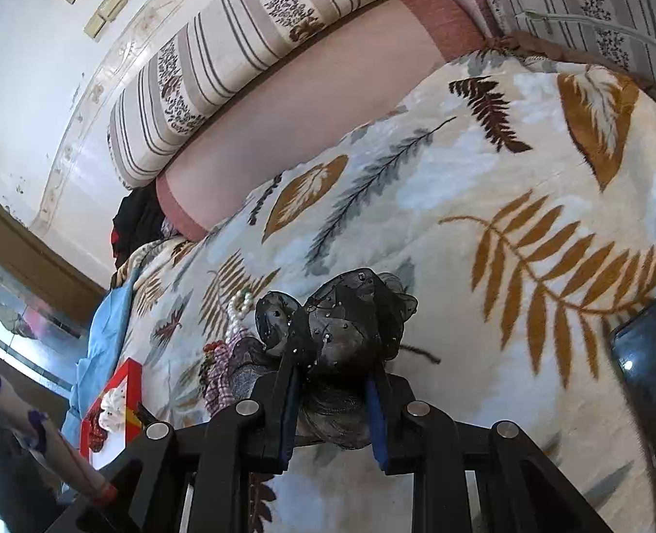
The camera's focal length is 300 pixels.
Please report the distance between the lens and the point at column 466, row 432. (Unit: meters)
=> ~0.069m.
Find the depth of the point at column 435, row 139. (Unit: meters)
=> ~0.304m.
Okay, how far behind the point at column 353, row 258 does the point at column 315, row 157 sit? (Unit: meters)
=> ~0.221m.
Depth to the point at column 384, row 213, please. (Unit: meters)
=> ~0.288m.
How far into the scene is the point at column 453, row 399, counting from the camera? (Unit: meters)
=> ~0.154m.
